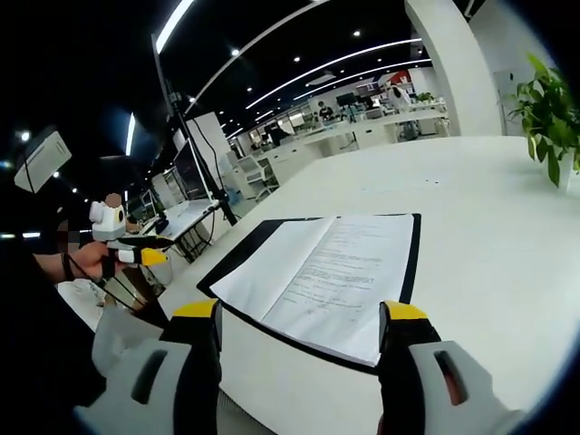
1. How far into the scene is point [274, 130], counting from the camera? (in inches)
Point [274, 130] sits about 182.0 in away.
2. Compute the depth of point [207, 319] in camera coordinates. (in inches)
The depth is 4.3 in.
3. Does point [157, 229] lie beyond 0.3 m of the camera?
Yep
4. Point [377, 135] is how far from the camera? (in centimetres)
Point [377, 135] sits about 203.3 cm away.
